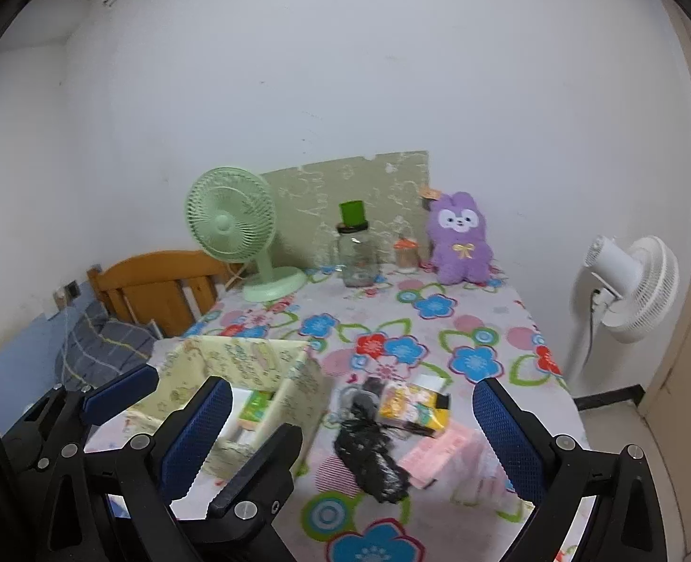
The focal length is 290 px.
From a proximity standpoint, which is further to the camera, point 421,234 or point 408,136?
point 421,234

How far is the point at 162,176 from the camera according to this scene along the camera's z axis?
77.8cm

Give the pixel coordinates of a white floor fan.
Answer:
[633, 290]

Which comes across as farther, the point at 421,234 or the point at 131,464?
the point at 421,234

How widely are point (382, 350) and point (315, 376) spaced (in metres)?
0.149

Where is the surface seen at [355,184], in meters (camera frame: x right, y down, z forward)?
(0.024, -0.241, 0.699)

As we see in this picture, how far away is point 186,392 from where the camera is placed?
33.6 cm

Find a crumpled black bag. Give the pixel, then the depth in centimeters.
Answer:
(371, 460), 23.7 centimeters

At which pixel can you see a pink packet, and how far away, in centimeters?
(437,451), 25.3 centimeters

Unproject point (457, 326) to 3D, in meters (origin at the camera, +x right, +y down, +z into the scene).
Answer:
(0.186, 0.074, 0.454)

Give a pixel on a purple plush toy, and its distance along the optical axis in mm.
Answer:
(463, 245), 573 mm

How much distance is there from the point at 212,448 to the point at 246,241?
0.447m

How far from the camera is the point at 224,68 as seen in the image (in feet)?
1.971

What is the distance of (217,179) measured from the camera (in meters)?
0.521

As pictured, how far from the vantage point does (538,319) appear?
733mm

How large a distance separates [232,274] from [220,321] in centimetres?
25.3

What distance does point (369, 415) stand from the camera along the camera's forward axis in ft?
0.964

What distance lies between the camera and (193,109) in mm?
667

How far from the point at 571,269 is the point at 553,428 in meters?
0.615

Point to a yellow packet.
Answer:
[411, 406]

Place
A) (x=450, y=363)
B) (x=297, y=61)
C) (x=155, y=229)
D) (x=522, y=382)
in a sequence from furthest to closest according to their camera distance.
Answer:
1. (x=155, y=229)
2. (x=297, y=61)
3. (x=450, y=363)
4. (x=522, y=382)

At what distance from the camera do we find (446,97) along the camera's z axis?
1.821ft
